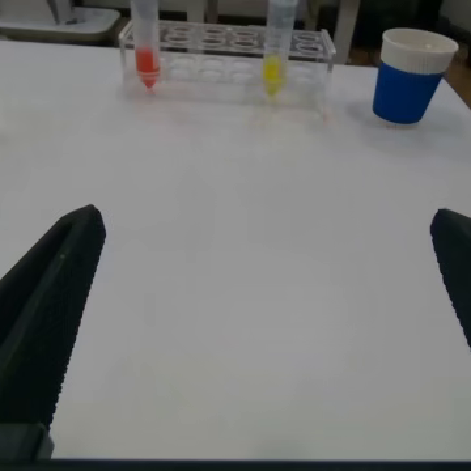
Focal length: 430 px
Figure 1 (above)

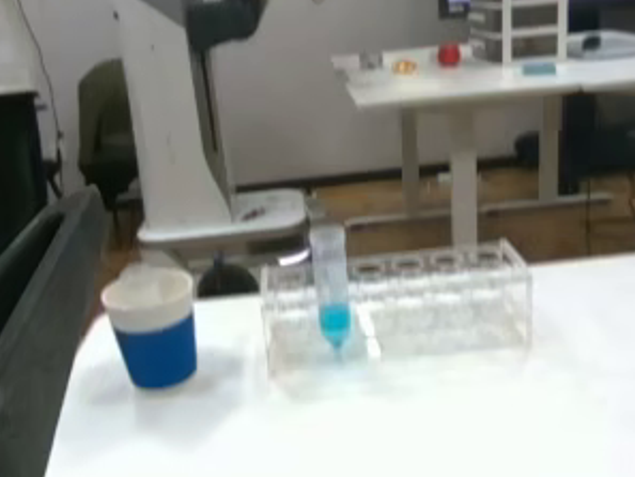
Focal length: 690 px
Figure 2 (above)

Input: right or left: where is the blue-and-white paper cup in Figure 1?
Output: right
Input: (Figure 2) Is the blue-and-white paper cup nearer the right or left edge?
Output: left
